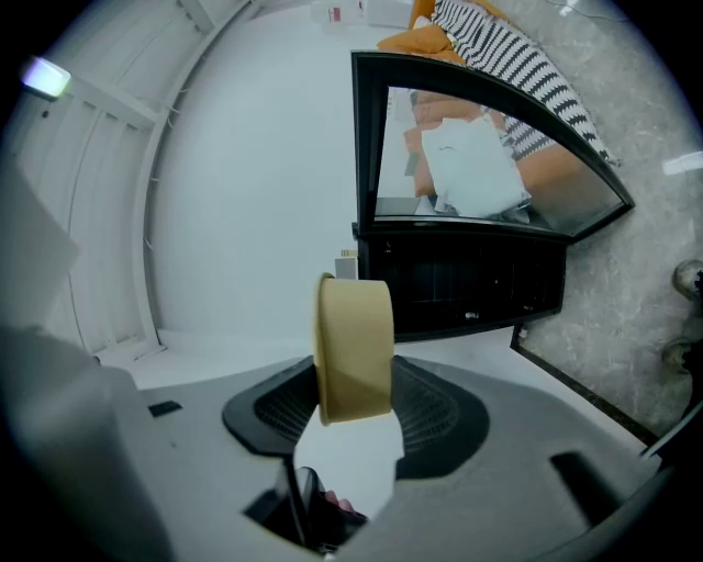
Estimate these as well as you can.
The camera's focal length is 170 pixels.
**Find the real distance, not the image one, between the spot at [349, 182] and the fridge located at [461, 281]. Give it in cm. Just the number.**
72.6

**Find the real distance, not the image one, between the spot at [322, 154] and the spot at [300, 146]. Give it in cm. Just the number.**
14.3

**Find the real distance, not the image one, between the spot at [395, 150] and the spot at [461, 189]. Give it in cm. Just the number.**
39.6

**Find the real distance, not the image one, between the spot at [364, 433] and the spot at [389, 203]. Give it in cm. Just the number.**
76.8

